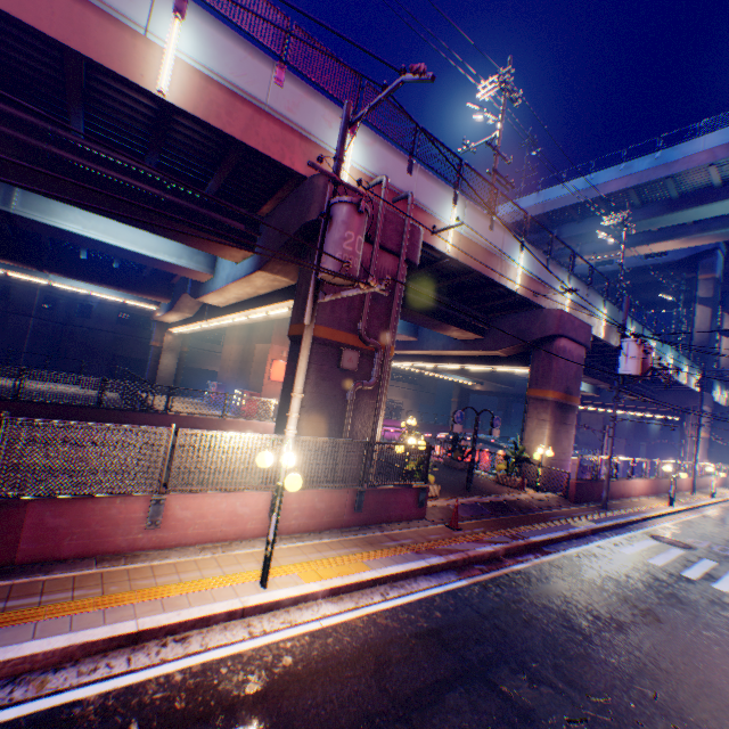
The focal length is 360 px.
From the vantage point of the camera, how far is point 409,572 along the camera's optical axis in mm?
7555

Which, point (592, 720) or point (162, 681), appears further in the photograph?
point (592, 720)

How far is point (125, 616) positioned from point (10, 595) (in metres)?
1.60

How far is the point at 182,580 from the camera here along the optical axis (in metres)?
5.86

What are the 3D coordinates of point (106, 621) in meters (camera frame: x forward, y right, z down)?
(4.70, -3.32, 3.31)

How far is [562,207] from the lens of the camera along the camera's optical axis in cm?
3584

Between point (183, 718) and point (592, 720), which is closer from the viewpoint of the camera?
point (183, 718)

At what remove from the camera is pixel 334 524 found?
29.3ft

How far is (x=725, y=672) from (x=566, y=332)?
49.4ft

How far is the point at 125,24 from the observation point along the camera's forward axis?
7.88m

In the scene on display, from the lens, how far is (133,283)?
25.0 meters

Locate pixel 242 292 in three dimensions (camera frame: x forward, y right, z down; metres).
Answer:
(16.22, -5.45, -3.22)

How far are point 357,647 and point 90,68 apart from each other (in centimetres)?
1273

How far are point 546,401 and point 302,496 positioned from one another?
14.9 metres

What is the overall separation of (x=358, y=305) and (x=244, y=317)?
1008cm

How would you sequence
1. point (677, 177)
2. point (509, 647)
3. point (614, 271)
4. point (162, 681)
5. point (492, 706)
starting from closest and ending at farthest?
1. point (162, 681)
2. point (492, 706)
3. point (509, 647)
4. point (677, 177)
5. point (614, 271)

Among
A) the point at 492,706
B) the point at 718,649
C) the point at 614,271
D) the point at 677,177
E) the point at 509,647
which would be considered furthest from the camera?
the point at 614,271

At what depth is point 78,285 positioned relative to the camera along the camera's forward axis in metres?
27.5

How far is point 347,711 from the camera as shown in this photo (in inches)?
165

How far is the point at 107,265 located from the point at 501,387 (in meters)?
50.2

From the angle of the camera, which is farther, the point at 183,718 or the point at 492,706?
the point at 492,706

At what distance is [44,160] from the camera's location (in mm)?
9734

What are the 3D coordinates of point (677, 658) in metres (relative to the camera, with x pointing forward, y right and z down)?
(6.28, 5.39, 5.07)
